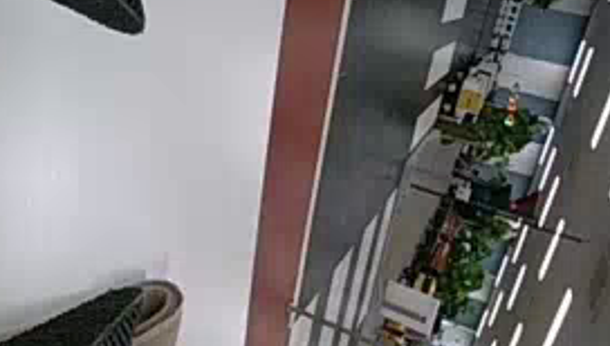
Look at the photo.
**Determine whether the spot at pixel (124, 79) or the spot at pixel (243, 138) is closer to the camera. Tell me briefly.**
Going with the spot at pixel (124, 79).

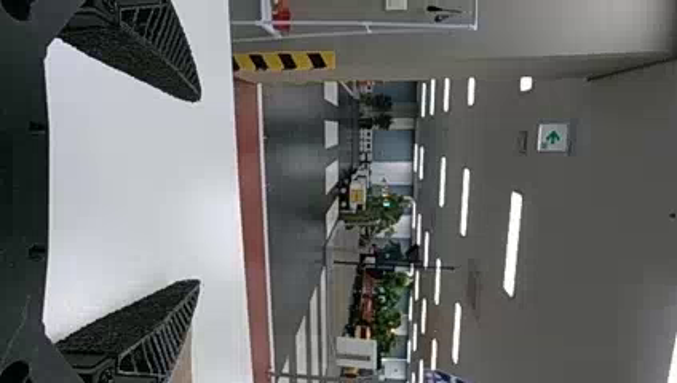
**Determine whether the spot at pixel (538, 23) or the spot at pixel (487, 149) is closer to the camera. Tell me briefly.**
Going with the spot at pixel (538, 23).

